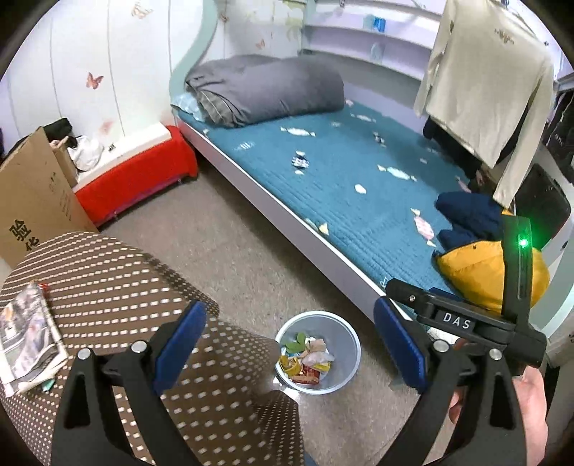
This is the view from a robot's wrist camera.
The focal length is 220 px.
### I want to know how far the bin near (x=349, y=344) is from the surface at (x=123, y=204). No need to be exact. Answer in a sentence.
Between the bin near (x=349, y=344) and the surface at (x=123, y=204), the distance is 1.38 meters.

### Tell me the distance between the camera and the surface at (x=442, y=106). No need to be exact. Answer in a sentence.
From the lens, the surface at (x=442, y=106) is about 0.48 meters away.

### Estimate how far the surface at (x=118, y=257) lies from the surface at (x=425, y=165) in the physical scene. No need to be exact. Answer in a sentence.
The distance from the surface at (x=425, y=165) to the surface at (x=118, y=257) is 1.19 meters.

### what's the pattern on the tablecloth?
Rows of light marks on brown

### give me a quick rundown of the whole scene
It's a bedroom with a bed along one side, a cloth-covered table at the left and a round bin of trash on the floor between them. A cardboard box and a red box-like piece with a white top sit towards the back left. A hand at the right holds a black device, and black gripper fingers show along the bottom edge.

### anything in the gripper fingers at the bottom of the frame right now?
No, nothing visible

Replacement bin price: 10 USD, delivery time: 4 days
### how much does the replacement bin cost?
The replacement bin costs 10 USD.

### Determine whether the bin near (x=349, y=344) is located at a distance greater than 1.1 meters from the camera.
No

